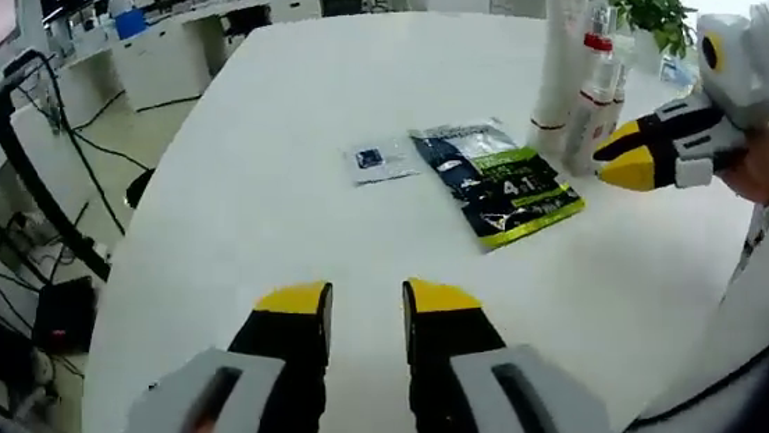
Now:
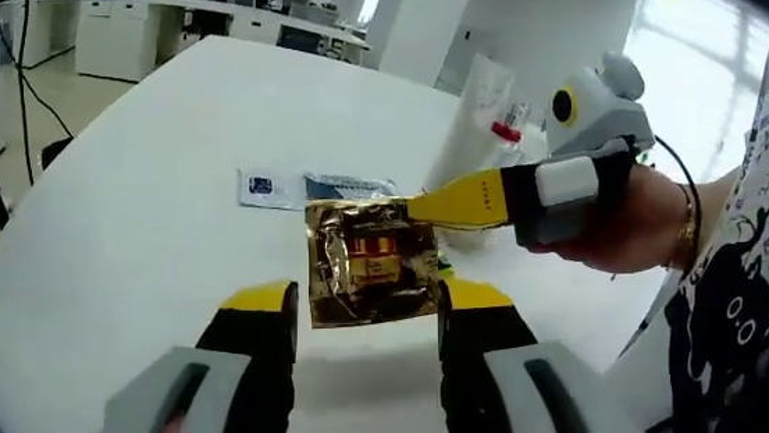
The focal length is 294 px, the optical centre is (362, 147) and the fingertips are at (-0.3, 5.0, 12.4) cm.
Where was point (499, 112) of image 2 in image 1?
[586, 22]
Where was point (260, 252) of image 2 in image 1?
[394, 223]
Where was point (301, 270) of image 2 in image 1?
[441, 229]
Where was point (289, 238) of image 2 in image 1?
[421, 203]
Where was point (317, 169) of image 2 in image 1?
[419, 125]
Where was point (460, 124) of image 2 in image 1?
[555, 45]
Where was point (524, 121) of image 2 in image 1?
[612, 29]
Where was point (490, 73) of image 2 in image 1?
out of view
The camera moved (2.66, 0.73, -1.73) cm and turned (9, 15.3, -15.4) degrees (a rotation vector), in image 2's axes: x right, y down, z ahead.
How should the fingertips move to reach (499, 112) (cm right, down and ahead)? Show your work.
Match in image 1: (586, 22)
Lens distortion: too large to triangulate
Depth by eye ≈ 27.8 cm
Right of the camera ≈ 14.2 cm
Down from the camera ≈ -3.6 cm
Offset = (right, down, depth) - fingertips = (14.2, -3.6, 27.8) - (-0.3, 5.0, 12.4) = (14.5, -8.6, 15.4) cm
Between the fingers? no
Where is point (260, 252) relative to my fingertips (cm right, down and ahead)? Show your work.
Match in image 1: (394, 223)
Lens distortion: too large to triangulate
Depth by eye ≈ 20.6 cm
Right of the camera ≈ -7.8 cm
Down from the camera ≈ 8.1 cm
Offset = (right, down, depth) - fingertips = (-7.8, 8.1, 20.6) - (-0.3, 5.0, 12.4) = (-7.5, 3.1, 8.2) cm
Between the fingers? no
